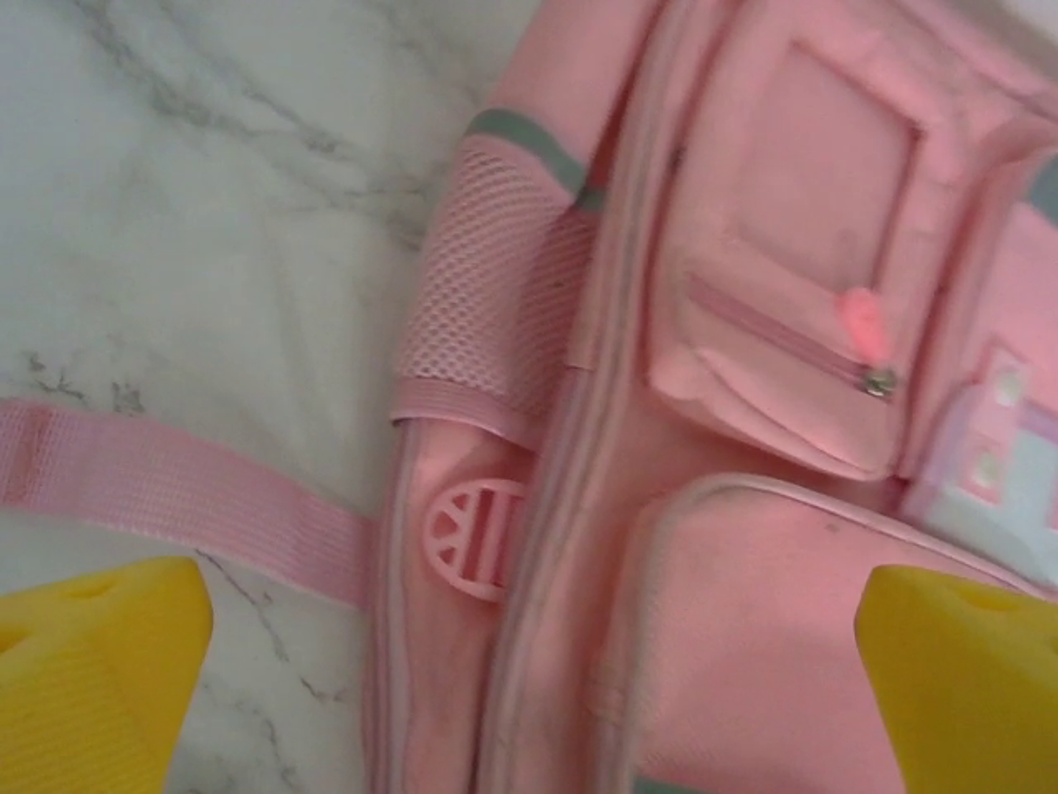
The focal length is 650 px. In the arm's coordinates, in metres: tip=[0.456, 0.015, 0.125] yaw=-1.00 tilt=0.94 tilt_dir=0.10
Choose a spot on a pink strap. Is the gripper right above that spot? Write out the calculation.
Pink strap: pixel (166, 488)
Spot straight below the gripper: (343, 589)
Error right in the picture: about -0.048 m
Error up in the picture: about 0.022 m
Picture right, in the arm's axes = (cos(yaw), sin(yaw)) = (cos(-1.00), sin(-1.00)) = (0.540, -0.841)
Picture up, in the arm's axes = (-sin(yaw), cos(yaw)) = (0.841, 0.540)
Move = error right * picture right + error up * picture up = -0.048 * (0.540, -0.841) + 0.022 * (0.841, 0.540) = (-0.007, 0.052) m
Goal = tip + move = (0.456, 0.015) + (-0.007, 0.052) = (0.449, 0.067) m
Length of the move = sqrt((-0.007)^2 + 0.052^2) = 0.052 m
Lined up (within 0.02 m)? 0.052 >= 0.02, so no
